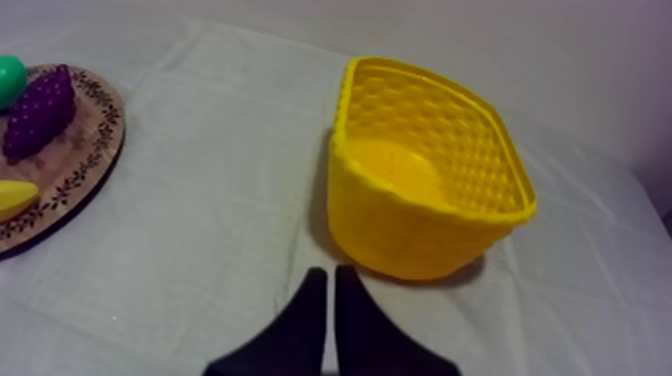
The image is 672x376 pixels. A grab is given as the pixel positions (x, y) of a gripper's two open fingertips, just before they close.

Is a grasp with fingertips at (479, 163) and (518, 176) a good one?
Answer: Yes

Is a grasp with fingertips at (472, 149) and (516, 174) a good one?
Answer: Yes

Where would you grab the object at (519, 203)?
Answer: [[301, 137], [361, 145]]

